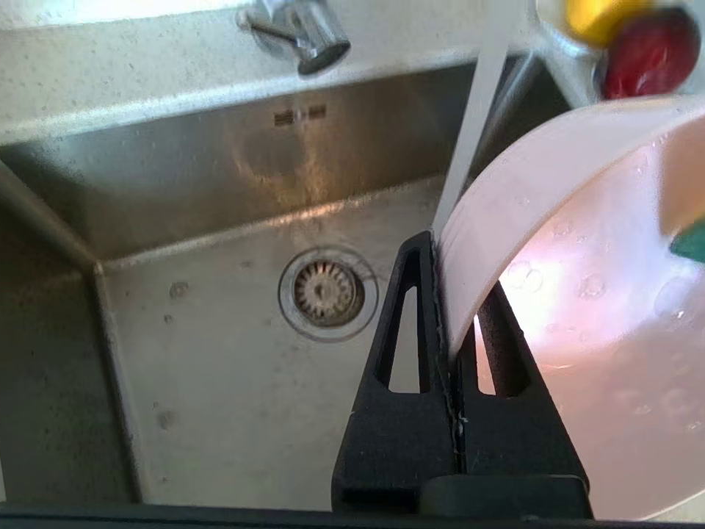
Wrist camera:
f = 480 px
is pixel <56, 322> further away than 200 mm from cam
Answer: yes
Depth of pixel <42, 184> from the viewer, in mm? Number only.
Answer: 432
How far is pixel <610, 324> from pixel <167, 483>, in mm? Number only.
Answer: 464
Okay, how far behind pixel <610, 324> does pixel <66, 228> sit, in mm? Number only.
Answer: 324
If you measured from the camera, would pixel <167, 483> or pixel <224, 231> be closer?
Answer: pixel <167, 483>
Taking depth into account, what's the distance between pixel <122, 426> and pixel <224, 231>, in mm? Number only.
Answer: 241
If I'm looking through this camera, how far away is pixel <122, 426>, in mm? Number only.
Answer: 502
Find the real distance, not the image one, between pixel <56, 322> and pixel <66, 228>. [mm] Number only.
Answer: 105
